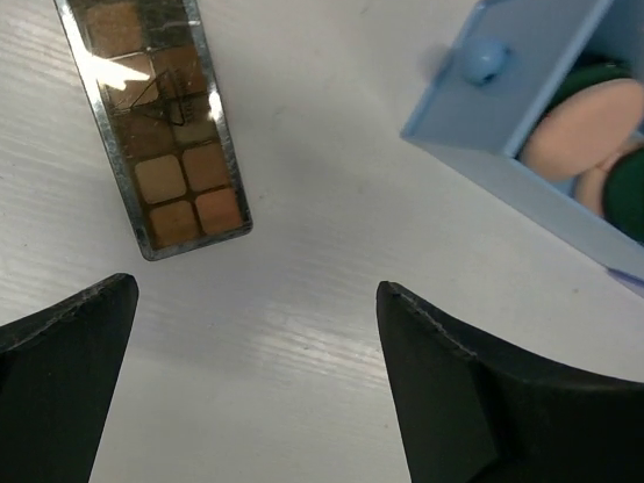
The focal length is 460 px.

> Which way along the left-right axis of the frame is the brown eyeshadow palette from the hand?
left
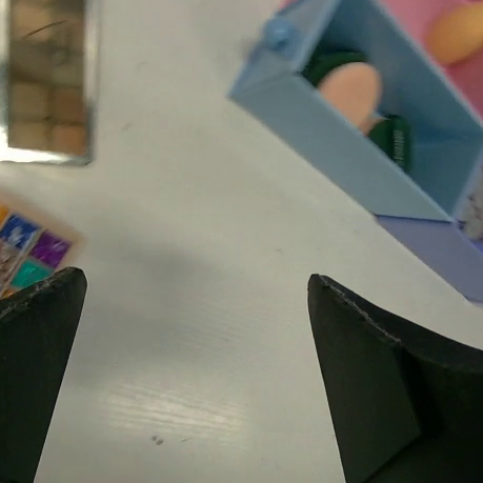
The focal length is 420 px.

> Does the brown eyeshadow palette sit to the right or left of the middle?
left
